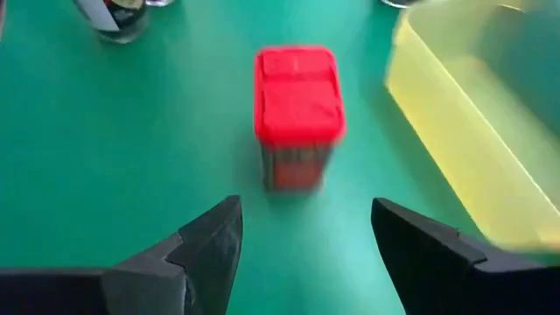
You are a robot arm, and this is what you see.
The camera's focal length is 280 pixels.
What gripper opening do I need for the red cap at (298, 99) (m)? 0.041 metres.
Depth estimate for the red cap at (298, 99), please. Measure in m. 0.134 metres.
